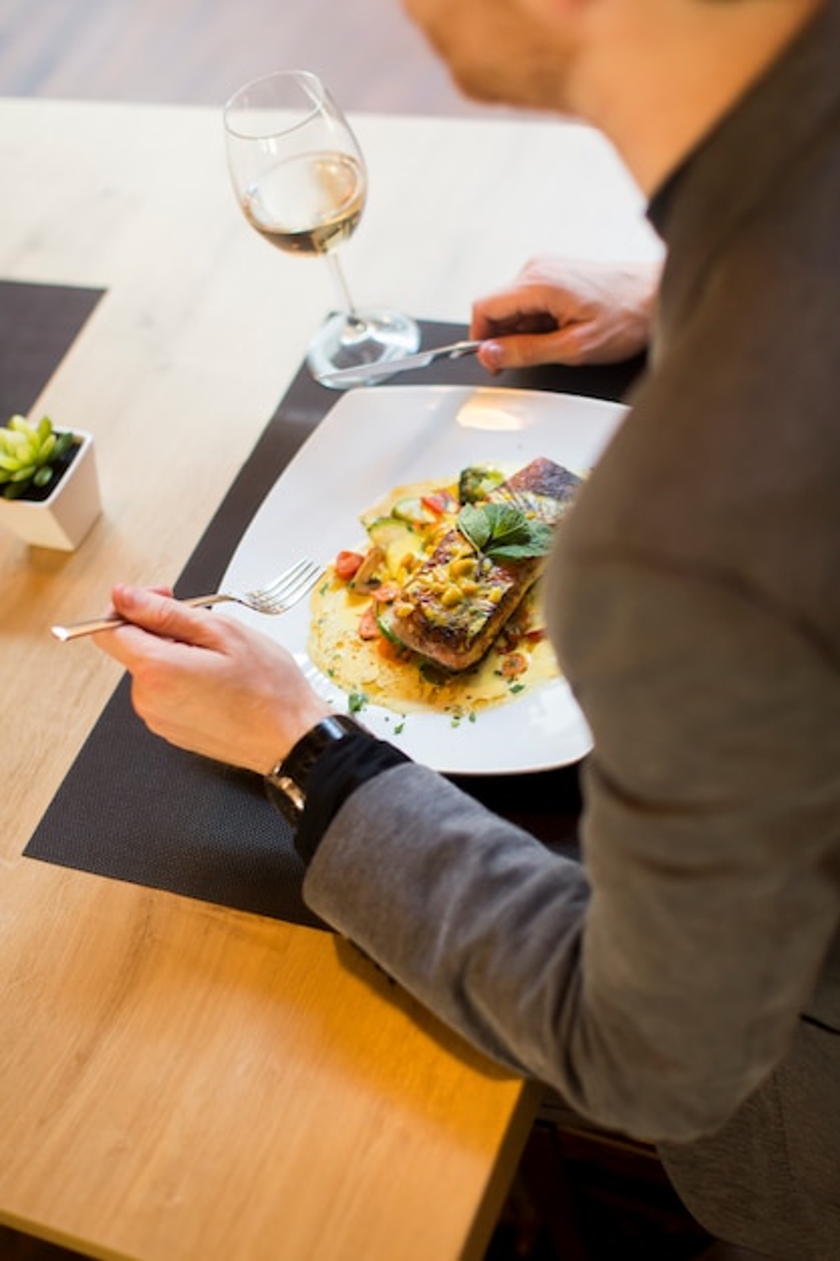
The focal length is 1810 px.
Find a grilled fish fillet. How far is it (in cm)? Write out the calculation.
Pixel: (478, 581)
Opposite edges: (420, 651), (563, 468)
Size in pixels = √((563 - 420)² + (651 - 468)²) = 232 px
Physical size ≈ 13.7 cm
Distance = focal length × physical size / size in pixels = 1810 × 13.7 / 232 = 106.9 cm
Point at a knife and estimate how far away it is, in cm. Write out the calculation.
Pixel: (395, 365)
Opposite edges: (319, 381), (480, 345)
Size in pixels = √((480 - 319)² + (381 - 345)²) = 165 px
Physical size ≈ 11.0 cm
Distance = focal length × physical size / size in pixels = 1810 × 11.0 / 165 = 120.7 cm
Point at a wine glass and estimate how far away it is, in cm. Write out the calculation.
Pixel: (309, 204)
Opposite edges: (264, 79), (361, 381)
Size in pixels = √((361 - 264)² + (381 - 79)²) = 317 px
Physical size ≈ 20.6 cm
Distance = focal length × physical size / size in pixels = 1810 × 20.6 / 317 = 117.6 cm
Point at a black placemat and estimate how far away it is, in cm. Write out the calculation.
Pixel: (214, 802)
Opposite edges: (135, 881), (510, 373)
Size in pixels = √((510 - 135)² + (881 - 373)²) = 631 px
Physical size ≈ 36.1 cm
Distance = focal length × physical size / size in pixels = 1810 × 36.1 / 631 = 103.6 cm
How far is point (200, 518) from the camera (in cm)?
118.0
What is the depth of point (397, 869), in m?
0.92
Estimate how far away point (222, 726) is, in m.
0.99
